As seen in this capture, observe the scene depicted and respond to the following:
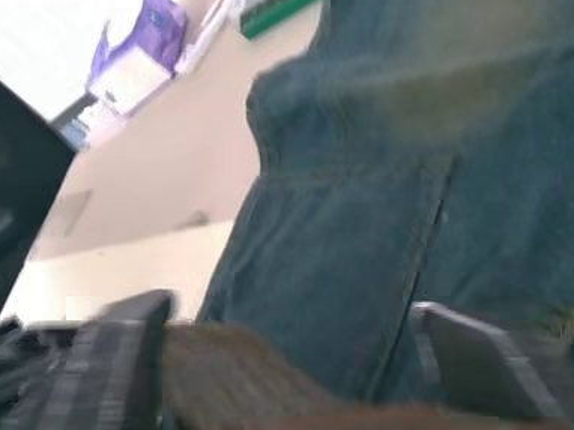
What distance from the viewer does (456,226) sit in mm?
263

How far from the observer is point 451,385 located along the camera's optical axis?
0.090 meters

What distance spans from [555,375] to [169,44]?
623 millimetres

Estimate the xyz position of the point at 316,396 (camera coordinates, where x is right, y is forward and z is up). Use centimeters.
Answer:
(0.4, 8.9, -2.8)

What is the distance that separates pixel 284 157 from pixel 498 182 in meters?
0.162

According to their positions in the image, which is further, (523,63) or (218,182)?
(218,182)

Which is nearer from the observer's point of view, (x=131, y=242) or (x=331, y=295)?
(x=331, y=295)

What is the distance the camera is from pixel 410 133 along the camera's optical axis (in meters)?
0.314

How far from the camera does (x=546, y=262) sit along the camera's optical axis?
22.4cm

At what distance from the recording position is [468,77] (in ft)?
0.996

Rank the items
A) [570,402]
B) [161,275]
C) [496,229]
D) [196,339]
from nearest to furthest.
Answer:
[570,402] → [196,339] → [496,229] → [161,275]

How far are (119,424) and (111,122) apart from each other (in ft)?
2.266

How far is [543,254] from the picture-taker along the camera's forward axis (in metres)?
0.226

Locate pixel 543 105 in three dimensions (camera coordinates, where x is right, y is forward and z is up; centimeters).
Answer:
(10.9, 25.8, 4.6)

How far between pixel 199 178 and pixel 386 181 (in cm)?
20.7

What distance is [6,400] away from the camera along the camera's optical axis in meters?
0.154

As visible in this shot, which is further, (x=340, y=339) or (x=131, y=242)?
(x=131, y=242)

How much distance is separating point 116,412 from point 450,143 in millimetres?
254

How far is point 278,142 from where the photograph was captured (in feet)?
1.298

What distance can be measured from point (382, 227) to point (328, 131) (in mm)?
92

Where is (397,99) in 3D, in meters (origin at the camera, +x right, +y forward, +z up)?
(0.061, 0.335, 0.064)

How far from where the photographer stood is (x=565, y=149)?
0.239 meters

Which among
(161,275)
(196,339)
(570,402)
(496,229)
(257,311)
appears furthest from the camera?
(161,275)
